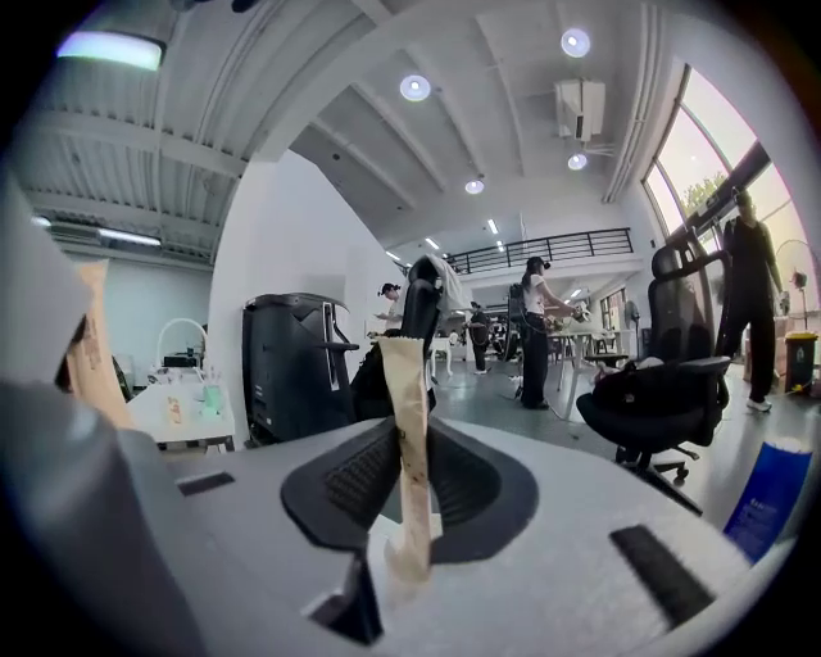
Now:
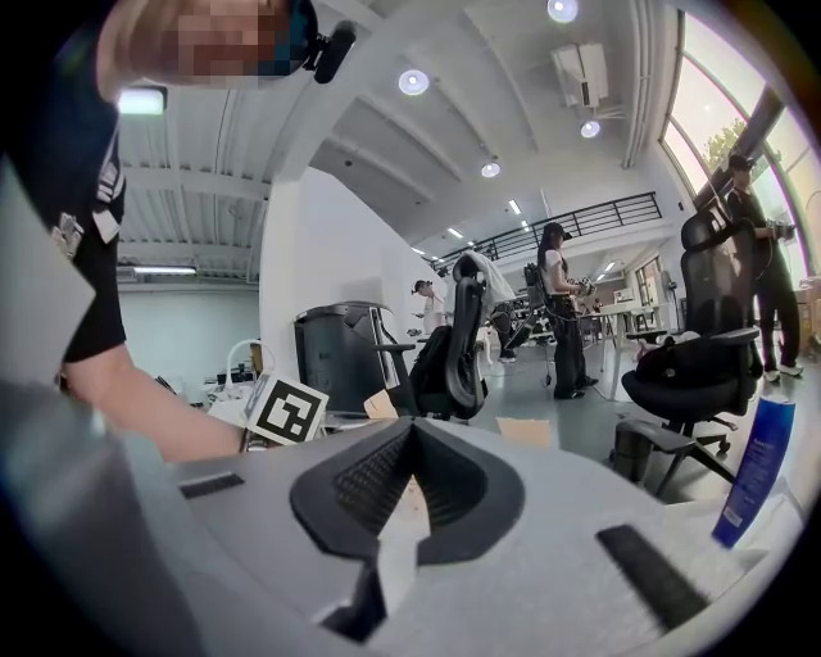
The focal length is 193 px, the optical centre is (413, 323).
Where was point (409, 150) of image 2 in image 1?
[399, 154]
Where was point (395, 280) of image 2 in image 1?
[360, 279]
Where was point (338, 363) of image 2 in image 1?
[279, 357]
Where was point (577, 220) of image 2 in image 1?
[550, 245]
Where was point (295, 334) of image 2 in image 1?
[243, 321]
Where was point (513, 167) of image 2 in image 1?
[497, 187]
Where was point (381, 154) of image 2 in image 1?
[370, 153]
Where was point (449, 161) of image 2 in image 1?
[436, 171]
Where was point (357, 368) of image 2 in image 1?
[299, 365]
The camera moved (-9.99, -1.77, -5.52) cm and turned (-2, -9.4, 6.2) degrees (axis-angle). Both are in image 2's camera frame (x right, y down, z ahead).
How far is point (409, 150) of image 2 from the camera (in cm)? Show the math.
In image 1: (399, 154)
Lens distortion: too large to triangulate
Estimated depth ≈ 433.4 cm
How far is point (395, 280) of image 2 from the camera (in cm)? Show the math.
In image 1: (360, 279)
Lens distortion: small
Corrected for the turn = (360, 279) rotated by (2, 9.4, -6.2) degrees = (388, 278)
Shift in x = 388 - 395 = -7 px, too small to triangulate
Estimated depth ≈ 233.5 cm
